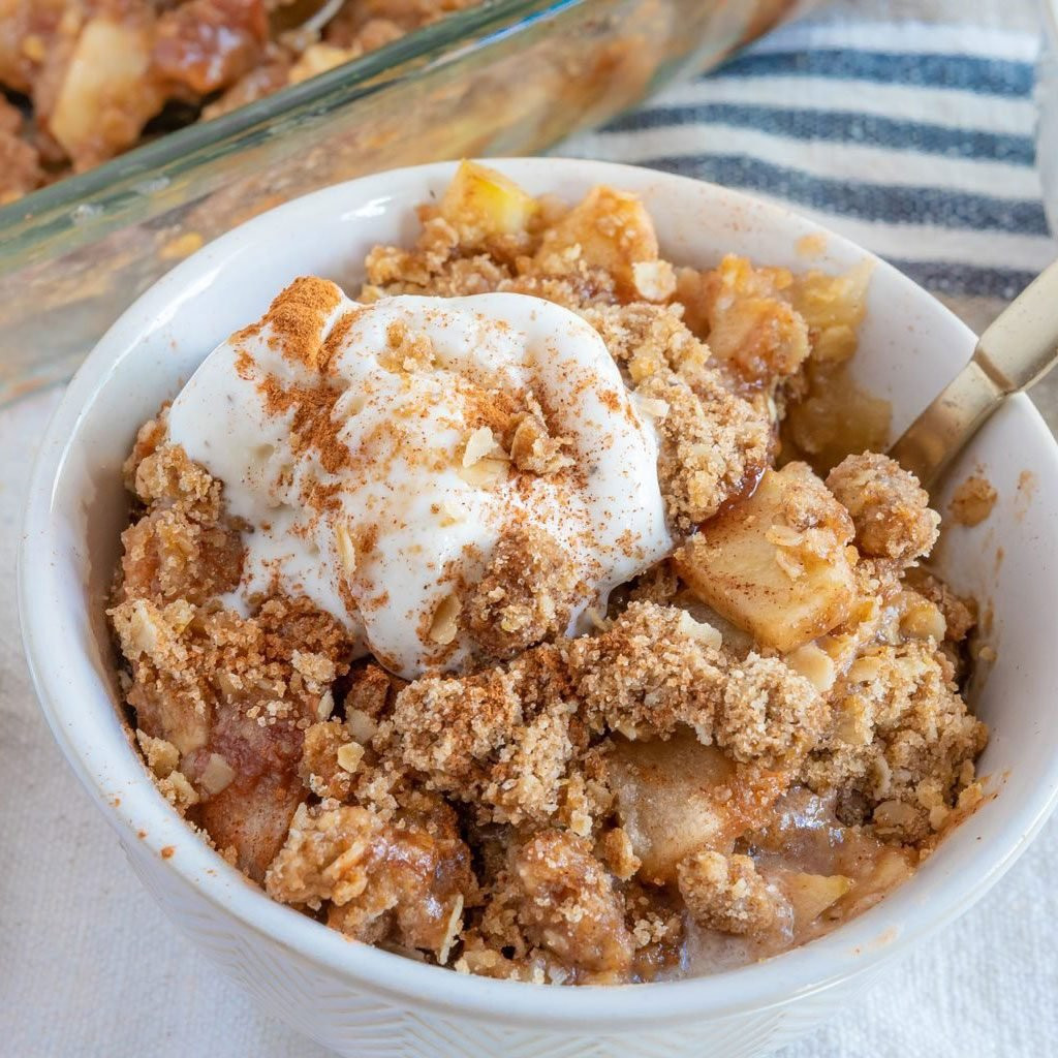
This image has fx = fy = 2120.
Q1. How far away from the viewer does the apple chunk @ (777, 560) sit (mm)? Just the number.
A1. 254

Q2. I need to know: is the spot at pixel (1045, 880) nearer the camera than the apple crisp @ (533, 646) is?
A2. No.

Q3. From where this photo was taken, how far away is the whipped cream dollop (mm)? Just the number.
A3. 253

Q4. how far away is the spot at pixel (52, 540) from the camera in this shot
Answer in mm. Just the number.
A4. 261

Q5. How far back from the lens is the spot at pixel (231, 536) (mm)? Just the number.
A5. 269

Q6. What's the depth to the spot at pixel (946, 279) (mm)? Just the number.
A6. 379

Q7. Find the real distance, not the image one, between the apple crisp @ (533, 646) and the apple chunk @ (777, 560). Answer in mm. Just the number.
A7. 31

